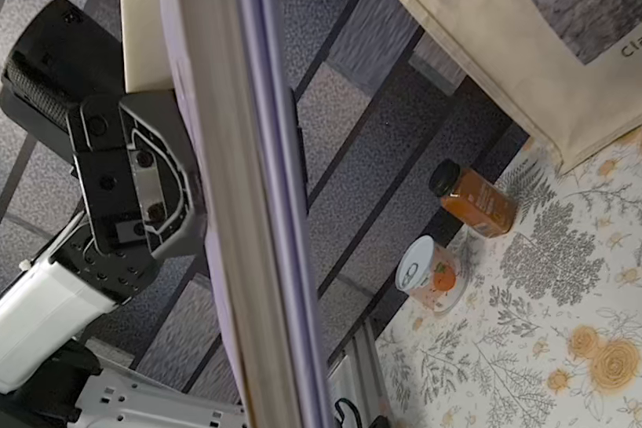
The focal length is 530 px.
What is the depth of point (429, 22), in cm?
54.6
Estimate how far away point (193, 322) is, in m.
0.830
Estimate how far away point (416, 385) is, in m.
0.654
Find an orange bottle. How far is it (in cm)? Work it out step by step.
Pixel: (477, 203)
Endpoints: (434, 171), (511, 227)
Size in the image = √((511 − 434)² + (227 − 171)²) = 95 px
Physical size ≈ 11.4 cm
Depth = focal length × physical size / size in the image = 530 × 11.4 / 95 = 63.6 cm
